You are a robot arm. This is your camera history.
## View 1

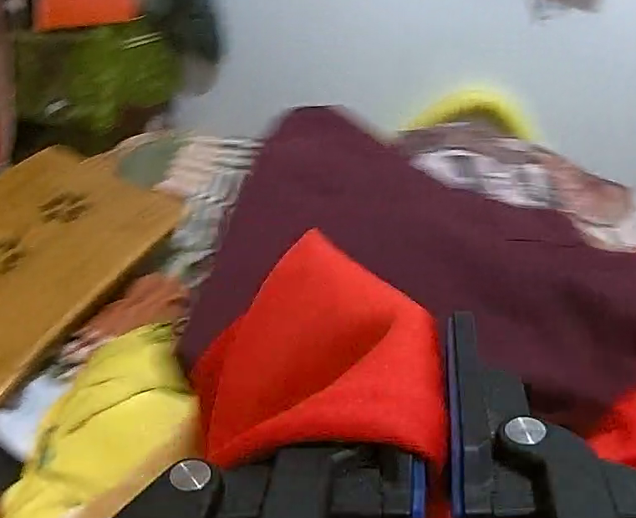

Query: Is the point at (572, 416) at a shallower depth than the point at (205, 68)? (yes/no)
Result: yes
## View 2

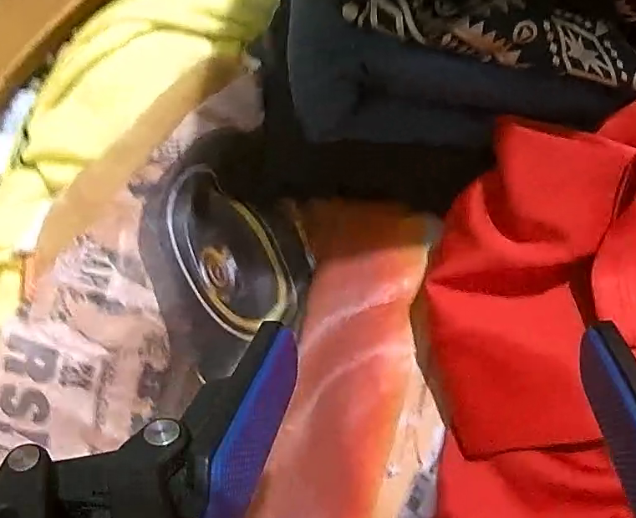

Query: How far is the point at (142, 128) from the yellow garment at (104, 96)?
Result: About 0.039 meters.
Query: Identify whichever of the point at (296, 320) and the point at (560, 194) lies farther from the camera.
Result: It would be the point at (296, 320).
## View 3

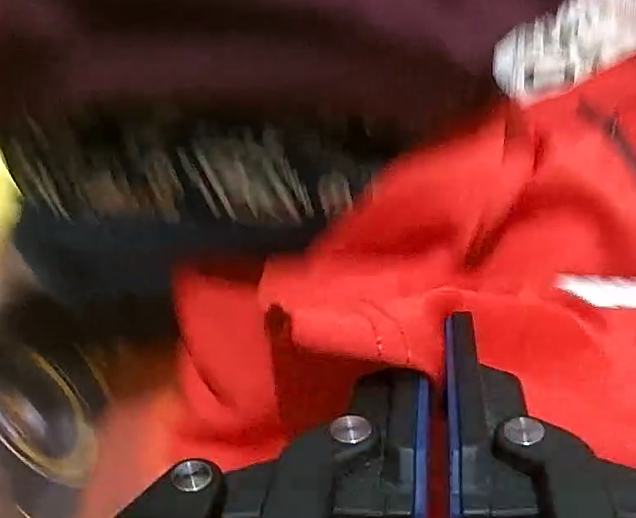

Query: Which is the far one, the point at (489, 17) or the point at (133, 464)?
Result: The point at (133, 464) is the more distant one.
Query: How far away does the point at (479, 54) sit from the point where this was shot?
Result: About 0.178 meters.
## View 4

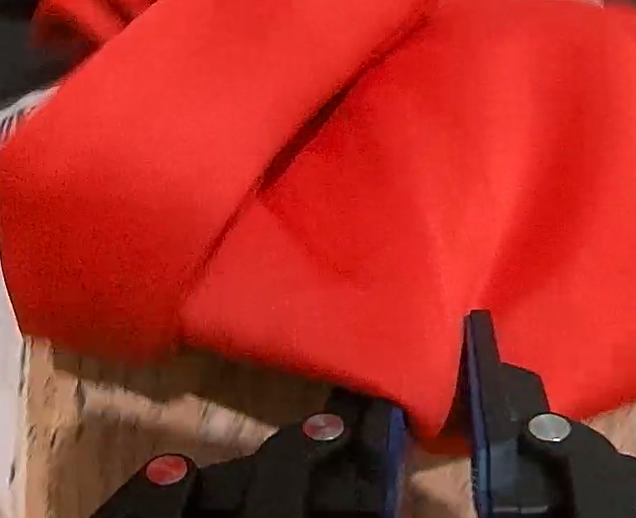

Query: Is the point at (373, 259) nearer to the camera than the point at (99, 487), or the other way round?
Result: Pretty sure it's the point at (373, 259).
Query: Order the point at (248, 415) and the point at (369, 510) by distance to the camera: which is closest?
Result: The closer one is the point at (369, 510).
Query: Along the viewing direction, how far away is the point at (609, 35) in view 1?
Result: Looks like 1.131 meters.
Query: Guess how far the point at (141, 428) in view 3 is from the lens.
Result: Depth: 0.280 meters.
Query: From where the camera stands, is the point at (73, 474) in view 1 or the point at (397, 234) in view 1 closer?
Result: The point at (397, 234) in view 1 is closest.
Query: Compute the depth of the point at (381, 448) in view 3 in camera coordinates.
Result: 0.082 meters.
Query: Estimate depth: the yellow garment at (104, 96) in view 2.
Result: Its depth is about 0.285 meters.
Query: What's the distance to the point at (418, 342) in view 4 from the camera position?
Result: The camera is 0.097 meters from the point at (418, 342) in view 4.
